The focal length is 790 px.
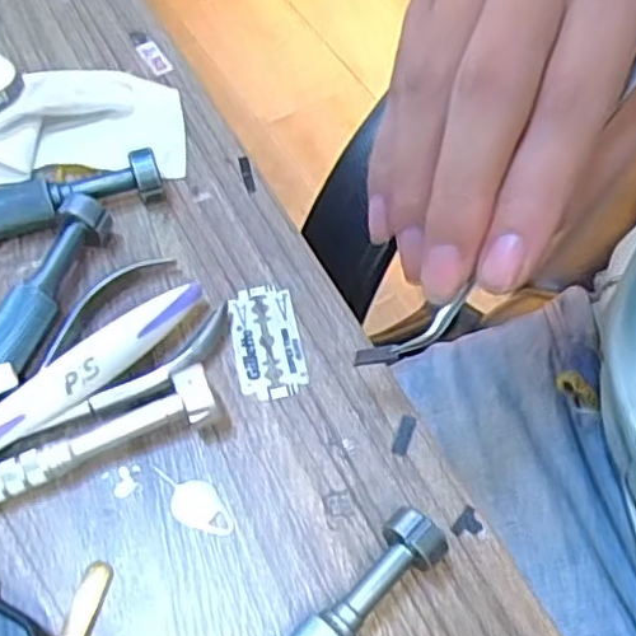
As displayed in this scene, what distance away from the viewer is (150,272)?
272 mm

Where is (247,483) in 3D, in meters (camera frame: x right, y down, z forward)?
(-0.021, 0.050, 0.232)

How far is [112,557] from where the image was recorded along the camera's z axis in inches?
8.69

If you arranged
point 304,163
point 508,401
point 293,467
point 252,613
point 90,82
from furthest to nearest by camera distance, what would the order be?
point 304,163 → point 508,401 → point 90,82 → point 293,467 → point 252,613

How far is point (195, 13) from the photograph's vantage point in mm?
1525

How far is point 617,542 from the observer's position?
333mm

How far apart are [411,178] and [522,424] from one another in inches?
7.67

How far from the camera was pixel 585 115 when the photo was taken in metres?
0.22

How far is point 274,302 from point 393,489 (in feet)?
0.25

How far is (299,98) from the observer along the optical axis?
1392 mm

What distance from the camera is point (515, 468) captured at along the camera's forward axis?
1.237 feet

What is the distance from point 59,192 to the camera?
0.28 m

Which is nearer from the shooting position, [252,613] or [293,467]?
[252,613]

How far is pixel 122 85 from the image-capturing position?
315 mm

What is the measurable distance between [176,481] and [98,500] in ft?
0.08

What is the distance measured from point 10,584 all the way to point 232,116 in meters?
1.23

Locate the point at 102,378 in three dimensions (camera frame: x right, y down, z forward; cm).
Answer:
(-6.6, 1.9, 23.9)

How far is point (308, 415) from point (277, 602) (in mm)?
58

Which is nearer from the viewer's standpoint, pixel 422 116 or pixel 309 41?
pixel 422 116

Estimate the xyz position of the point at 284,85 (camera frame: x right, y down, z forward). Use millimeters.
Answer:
(-59, -399, 1415)

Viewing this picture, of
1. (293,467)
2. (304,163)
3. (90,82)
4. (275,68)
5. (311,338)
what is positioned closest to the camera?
(293,467)

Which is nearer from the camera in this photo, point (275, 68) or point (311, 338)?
point (311, 338)

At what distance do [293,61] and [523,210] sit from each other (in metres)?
1.30
